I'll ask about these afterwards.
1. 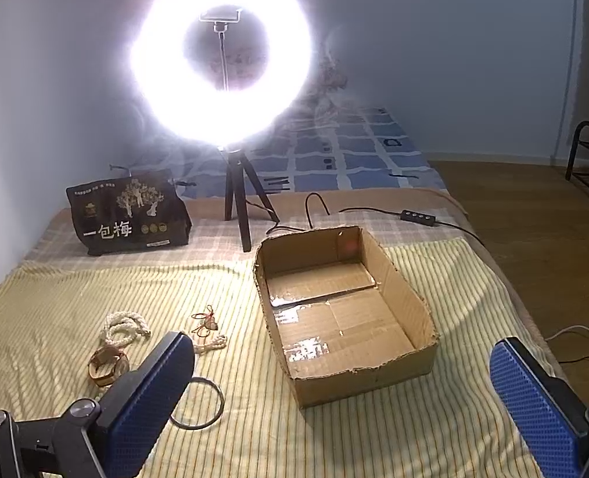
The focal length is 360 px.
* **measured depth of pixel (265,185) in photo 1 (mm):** 928
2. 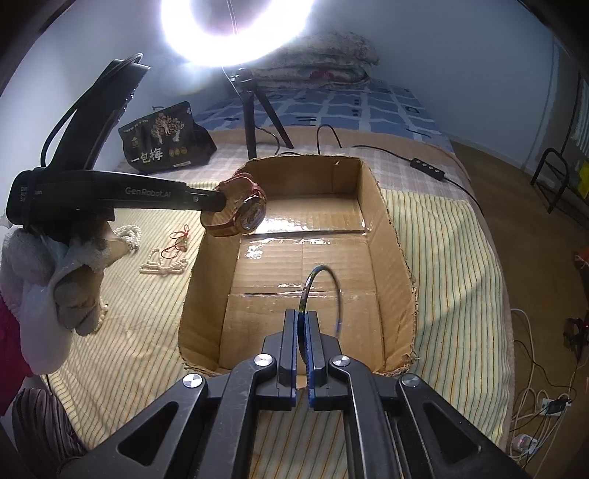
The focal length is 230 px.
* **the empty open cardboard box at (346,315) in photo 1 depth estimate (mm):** 479
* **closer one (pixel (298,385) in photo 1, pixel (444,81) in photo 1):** pixel (298,385) in photo 1
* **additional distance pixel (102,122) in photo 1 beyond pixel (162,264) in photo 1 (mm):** 382
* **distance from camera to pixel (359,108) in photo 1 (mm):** 1696
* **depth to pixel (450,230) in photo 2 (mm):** 261
